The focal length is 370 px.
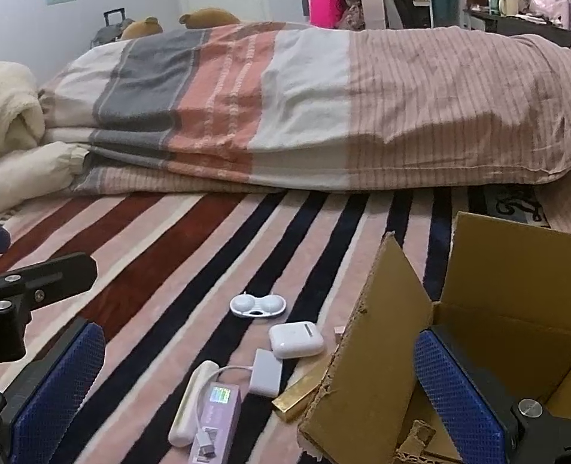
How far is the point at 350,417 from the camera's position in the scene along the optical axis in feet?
0.504

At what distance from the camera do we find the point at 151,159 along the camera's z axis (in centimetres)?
63.9

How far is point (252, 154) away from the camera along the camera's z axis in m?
0.590

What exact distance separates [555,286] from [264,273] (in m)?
0.335

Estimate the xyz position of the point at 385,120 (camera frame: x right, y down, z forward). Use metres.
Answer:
(0.150, -0.164, 0.519)

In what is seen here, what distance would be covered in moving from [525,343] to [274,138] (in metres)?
0.464

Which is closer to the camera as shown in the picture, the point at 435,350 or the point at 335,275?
the point at 435,350

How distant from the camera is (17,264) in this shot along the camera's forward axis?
49.1 cm

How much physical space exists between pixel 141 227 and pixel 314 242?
0.279 metres

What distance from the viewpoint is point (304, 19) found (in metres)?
2.699

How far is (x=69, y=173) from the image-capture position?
0.648 m

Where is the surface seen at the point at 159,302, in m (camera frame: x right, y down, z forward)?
(-0.151, 0.087, 0.424)

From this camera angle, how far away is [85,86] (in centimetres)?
67.7

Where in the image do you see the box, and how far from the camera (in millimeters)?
(520, 387), 249 millimeters

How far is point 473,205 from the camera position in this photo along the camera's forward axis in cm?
55.3

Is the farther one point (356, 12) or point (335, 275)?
point (356, 12)

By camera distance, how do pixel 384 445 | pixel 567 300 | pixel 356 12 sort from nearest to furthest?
1. pixel 384 445
2. pixel 567 300
3. pixel 356 12

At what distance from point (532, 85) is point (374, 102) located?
25.3 cm
